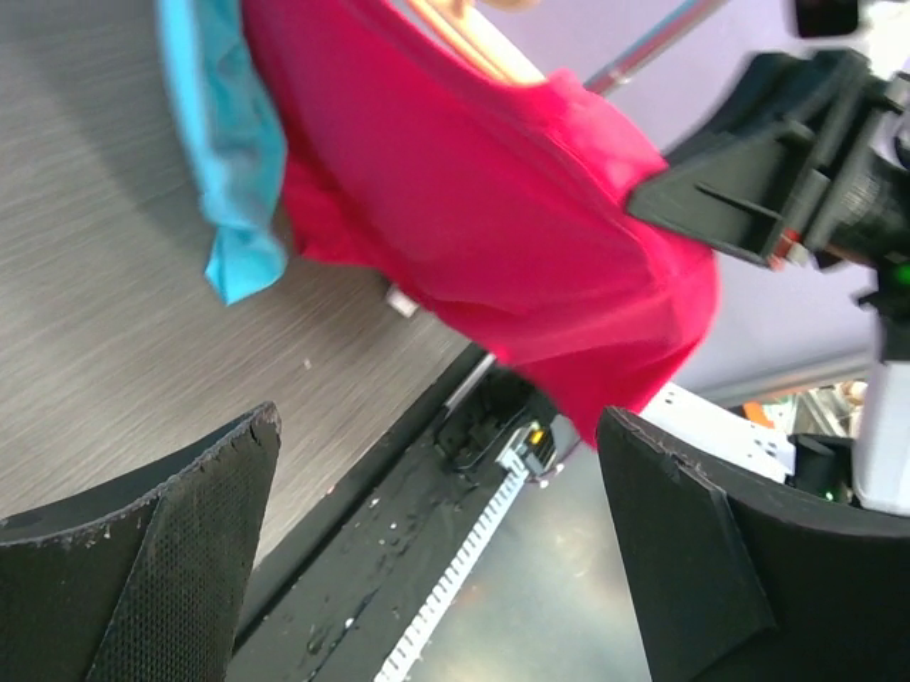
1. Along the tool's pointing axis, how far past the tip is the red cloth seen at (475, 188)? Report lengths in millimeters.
191mm.
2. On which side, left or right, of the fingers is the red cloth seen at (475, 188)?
Right.
